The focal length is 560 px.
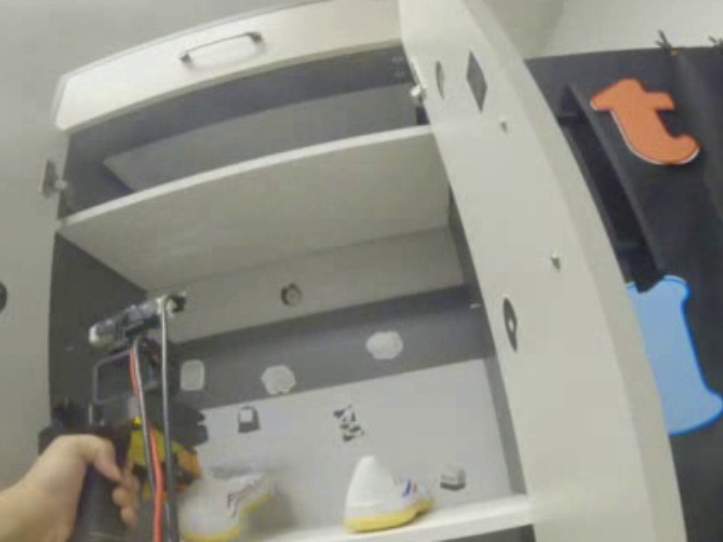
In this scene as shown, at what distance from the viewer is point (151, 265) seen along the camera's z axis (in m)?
0.797

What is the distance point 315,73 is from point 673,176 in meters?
0.738

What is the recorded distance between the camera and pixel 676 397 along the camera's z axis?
0.823 m

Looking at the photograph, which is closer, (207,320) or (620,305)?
(620,305)

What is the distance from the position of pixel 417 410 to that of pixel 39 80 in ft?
2.498

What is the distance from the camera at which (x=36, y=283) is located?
21.63 inches

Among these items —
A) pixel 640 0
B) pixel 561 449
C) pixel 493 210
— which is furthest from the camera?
pixel 640 0

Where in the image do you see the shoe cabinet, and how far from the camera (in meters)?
[239, 215], 0.719 meters

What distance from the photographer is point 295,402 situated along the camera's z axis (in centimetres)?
75.8

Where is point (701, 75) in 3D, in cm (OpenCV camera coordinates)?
(78.2, -58.1, 103.9)

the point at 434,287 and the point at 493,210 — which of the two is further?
the point at 434,287

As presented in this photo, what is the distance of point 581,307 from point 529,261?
0.269ft

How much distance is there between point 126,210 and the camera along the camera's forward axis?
65.1cm

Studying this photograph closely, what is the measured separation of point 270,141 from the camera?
83.0 cm

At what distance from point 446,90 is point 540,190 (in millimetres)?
223

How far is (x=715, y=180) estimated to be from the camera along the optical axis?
943 mm

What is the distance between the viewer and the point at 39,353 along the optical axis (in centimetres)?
51.9

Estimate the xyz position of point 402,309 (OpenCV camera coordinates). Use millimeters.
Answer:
(60, 63, 798)
